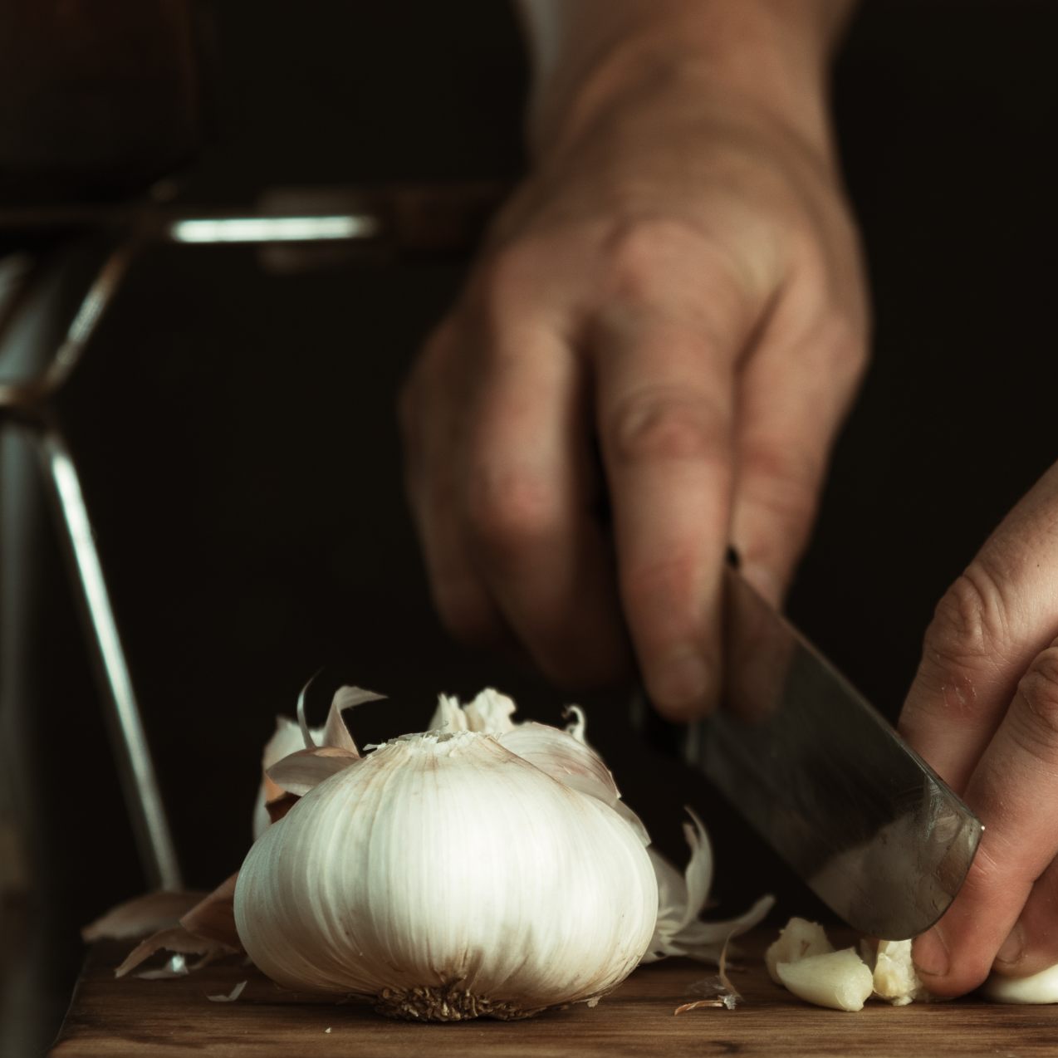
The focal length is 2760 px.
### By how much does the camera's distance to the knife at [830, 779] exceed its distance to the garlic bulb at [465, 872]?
The knife at [830, 779] sits 2.9 inches further back.

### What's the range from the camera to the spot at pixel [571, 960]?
Around 15.4 inches.

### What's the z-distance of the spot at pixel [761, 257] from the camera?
It's roughly 23.4 inches from the lens.

